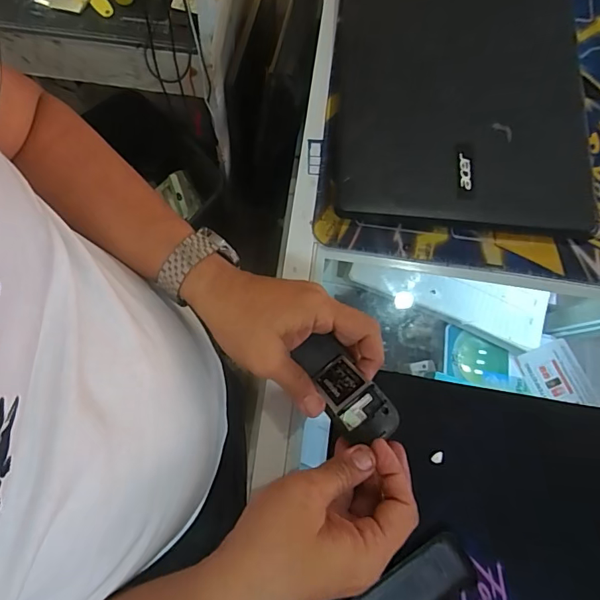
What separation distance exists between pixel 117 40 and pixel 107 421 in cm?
77.5

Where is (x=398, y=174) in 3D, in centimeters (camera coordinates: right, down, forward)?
(9.2, -12.2, 43.2)

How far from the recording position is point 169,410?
31.1cm

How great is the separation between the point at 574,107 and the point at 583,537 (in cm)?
40.5

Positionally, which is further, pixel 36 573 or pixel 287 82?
pixel 287 82

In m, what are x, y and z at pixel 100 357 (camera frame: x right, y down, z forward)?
(-0.120, 0.034, 0.261)

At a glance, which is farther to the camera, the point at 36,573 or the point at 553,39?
the point at 553,39

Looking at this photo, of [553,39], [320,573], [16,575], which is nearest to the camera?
[16,575]

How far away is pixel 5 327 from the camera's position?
20.0 cm

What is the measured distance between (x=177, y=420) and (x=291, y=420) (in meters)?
0.115

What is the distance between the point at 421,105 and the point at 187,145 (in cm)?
75.4

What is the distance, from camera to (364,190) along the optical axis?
0.424m

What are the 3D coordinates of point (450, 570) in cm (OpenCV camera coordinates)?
(11.7, 21.2, 38.5)

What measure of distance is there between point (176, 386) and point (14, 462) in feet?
0.387

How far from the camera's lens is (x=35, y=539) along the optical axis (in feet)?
0.751

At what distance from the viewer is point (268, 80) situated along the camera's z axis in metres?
0.873

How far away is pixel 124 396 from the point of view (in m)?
0.275

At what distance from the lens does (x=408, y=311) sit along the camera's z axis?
0.603 meters

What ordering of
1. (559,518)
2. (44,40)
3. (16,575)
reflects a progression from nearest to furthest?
(16,575)
(559,518)
(44,40)

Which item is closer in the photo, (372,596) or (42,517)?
(42,517)

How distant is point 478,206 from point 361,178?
10.8cm

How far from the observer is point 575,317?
607mm

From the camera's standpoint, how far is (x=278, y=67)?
859 millimetres
